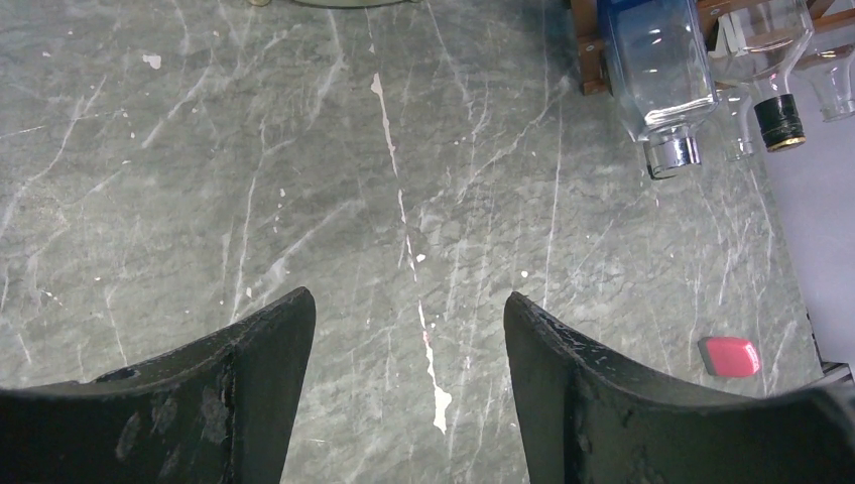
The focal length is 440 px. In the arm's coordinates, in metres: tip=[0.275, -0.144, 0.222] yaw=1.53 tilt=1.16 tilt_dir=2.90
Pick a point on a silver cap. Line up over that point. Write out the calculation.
Silver cap: at (672, 156)
Spot straight below the gripper: (303, 323)
Offset right in the picture ≈ 0.237 m
Offset up in the picture ≈ 0.127 m
Picture right, in the arm's axes = (cos(yaw), sin(yaw)) = (cos(1.53), sin(1.53)) = (0.041, 0.999)
Picture up, in the arm's axes = (-sin(yaw), cos(yaw)) = (-0.999, 0.041)
Move = offset right * picture right + offset up * picture up = 0.237 * (0.041, 0.999) + 0.127 * (-0.999, 0.041) = (-0.117, 0.242) m
New position = tip + move = (0.275, -0.144) + (-0.117, 0.242) = (0.158, 0.098) m
Distance to move = sqrt((-0.117)^2 + 0.242^2) = 0.269 m
Lined up before the move (within 0.02 m)? 0.269 >= 0.02, so no
